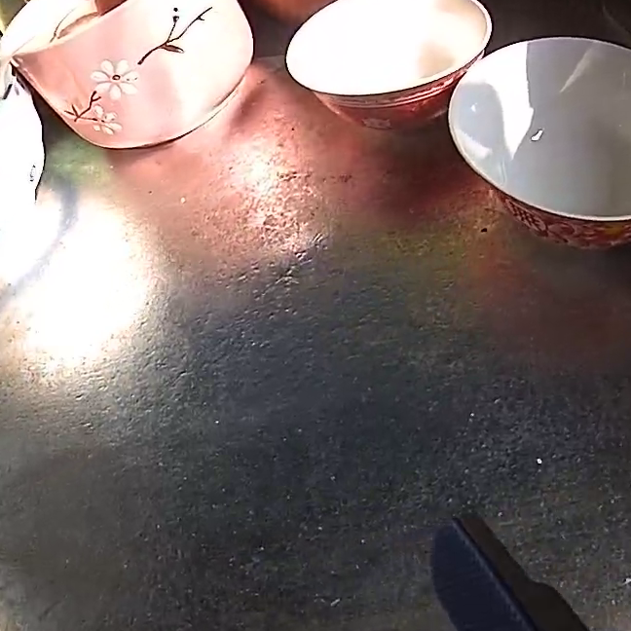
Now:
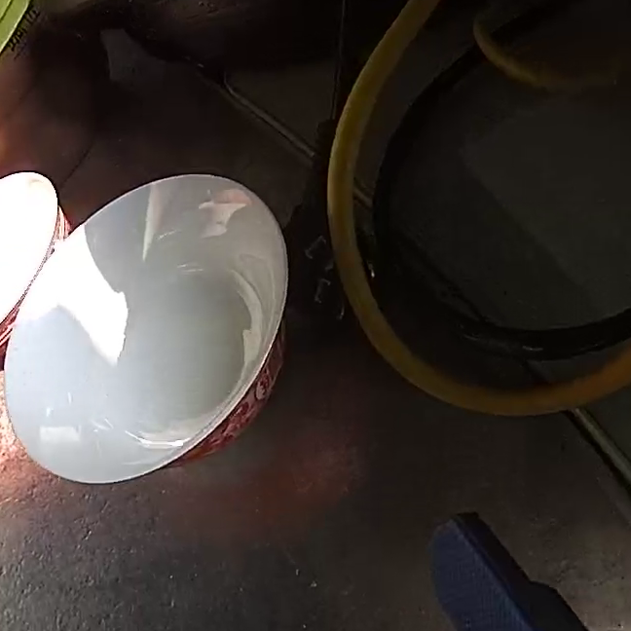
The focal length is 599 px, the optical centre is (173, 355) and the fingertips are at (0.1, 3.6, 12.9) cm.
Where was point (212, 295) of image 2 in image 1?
[605, 142]
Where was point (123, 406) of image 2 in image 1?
[516, 183]
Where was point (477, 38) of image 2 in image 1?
out of view
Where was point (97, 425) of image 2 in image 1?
[507, 188]
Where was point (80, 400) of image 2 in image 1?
[488, 162]
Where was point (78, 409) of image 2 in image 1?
[486, 167]
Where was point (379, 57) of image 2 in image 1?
out of view
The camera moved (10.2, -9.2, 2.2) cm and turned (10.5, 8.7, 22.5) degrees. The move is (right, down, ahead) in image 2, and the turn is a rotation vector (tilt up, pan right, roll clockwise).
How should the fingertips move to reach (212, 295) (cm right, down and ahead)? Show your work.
Match in image 1: (605, 142)
Lens distortion: too large to triangulate
Depth: about 21.7 cm
Right of the camera = (x - centre x) * depth / focal length = (212 - 173) * 21.7 / 599 = 1.4 cm
Down from the camera = (y - centre y) * depth / focal length = (295 - 355) * 21.7 / 599 = -2.2 cm
Offset = (right, down, depth) - fingertips = (1.4, -2.2, 21.7) - (0.1, 3.6, 12.9) = (1.3, -5.8, 8.8) cm
Between the fingers? no
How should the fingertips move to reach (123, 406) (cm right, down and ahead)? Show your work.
Match in image 1: (516, 183)
Lens distortion: too large to triangulate
Depth: about 22.7 cm
Right of the camera = (x - centre x) * depth / focal length = (123 - 173) * 22.7 / 599 = -1.9 cm
Down from the camera = (y - centre y) * depth / focal length = (406 - 355) * 22.7 / 599 = 1.9 cm
Offset = (right, down, depth) - fingertips = (-1.9, 1.9, 22.7) - (0.1, 3.6, 12.9) = (-2.0, -1.7, 9.8) cm
Between the fingers? no
